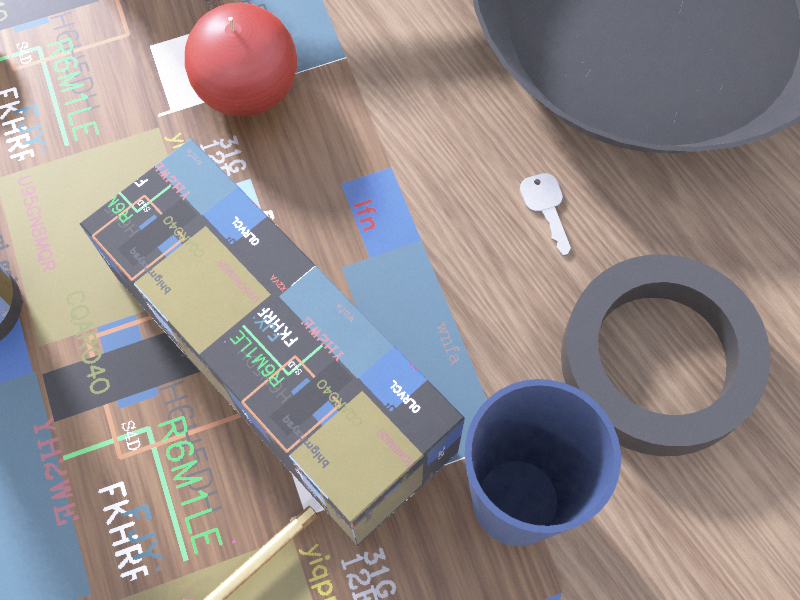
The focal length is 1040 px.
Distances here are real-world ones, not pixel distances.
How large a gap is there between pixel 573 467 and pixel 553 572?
0.218 feet

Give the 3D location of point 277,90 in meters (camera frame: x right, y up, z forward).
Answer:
(-0.072, 0.123, 0.611)

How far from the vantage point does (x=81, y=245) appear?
0.61 metres

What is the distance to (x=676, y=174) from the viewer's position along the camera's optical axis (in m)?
0.63

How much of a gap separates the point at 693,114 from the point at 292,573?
362mm

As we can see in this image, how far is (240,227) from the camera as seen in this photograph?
0.53 meters

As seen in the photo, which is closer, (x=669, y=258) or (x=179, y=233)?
(x=179, y=233)

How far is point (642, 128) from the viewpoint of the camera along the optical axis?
2.086ft

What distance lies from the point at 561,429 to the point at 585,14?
298 mm

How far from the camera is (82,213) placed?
0.62 metres

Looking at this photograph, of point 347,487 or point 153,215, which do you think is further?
point 153,215

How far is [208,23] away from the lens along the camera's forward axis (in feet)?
1.97

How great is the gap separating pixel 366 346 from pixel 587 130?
0.617 ft

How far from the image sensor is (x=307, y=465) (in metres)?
0.49

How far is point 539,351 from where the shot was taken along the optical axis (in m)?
0.59

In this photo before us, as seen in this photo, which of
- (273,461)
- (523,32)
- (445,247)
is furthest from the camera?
(523,32)

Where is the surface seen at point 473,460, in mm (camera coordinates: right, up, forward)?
(33, -73, 473)
